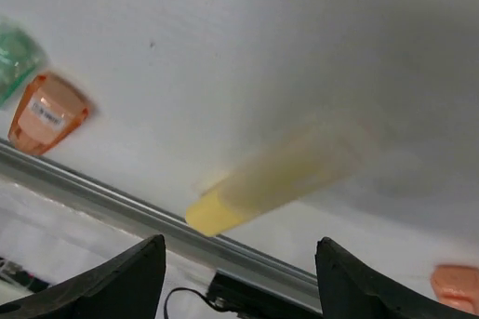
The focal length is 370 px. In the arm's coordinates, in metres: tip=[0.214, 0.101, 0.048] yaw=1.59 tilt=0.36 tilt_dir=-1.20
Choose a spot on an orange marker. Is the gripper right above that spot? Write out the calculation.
Orange marker: pixel (459, 285)
Going straight down, the gripper lands at: (259, 196)
Error right in the picture ≈ 0.100 m
Error up in the picture ≈ -0.033 m
Picture right, in the arm's axes = (cos(yaw), sin(yaw)) = (cos(1.59), sin(1.59)) = (-0.019, 1.000)
Picture up, in the arm's axes = (-sin(yaw), cos(yaw)) = (-1.000, -0.019)
Move = error right × picture right + error up × picture up = 0.100 × (-0.019, 1.000) + (-0.033) × (-1.000, -0.019) = (0.031, 0.101) m
Goal = tip + move = (0.214, 0.101) + (0.031, 0.101) = (0.245, 0.202) m
Length of the move = √(0.031² + 0.101²) = 0.106 m
Lined up (within 0.02 m)? 0.106 ≥ 0.02, so no
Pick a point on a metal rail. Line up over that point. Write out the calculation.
Metal rail: pixel (71, 188)
Going straight down, the gripper lands at: (259, 196)
Error right in the picture ≈ -0.170 m
Error up in the picture ≈ -0.108 m, ignoring height (the point only appears above the landing spot because of the viewpoint)
Picture right, in the arm's axes = (cos(yaw), sin(yaw)) = (cos(1.59), sin(1.59)) = (-0.019, 1.000)
Picture up, in the arm's axes = (-sin(yaw), cos(yaw)) = (-1.000, -0.019)
Move = error right × picture right + error up × picture up = -0.170 × (-0.019, 1.000) + (-0.108) × (-1.000, -0.019) = (0.111, -0.168) m
Goal = tip + move = (0.214, 0.101) + (0.111, -0.168) = (0.325, -0.067) m
Length of the move = √(0.111² + (-0.168)²) = 0.201 m
Lined up already (within 0.02 m)? 0.201 ≥ 0.02, so no
